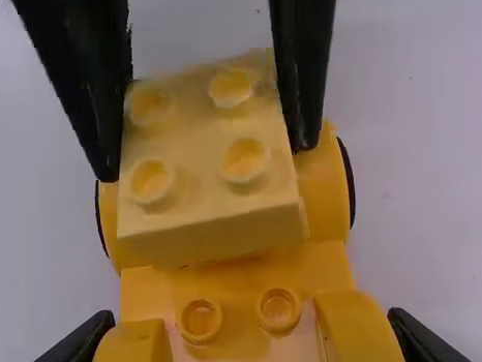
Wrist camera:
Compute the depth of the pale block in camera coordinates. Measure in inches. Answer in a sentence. The pale block lies at roughly 2.8 inches from the camera.
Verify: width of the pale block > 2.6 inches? No.
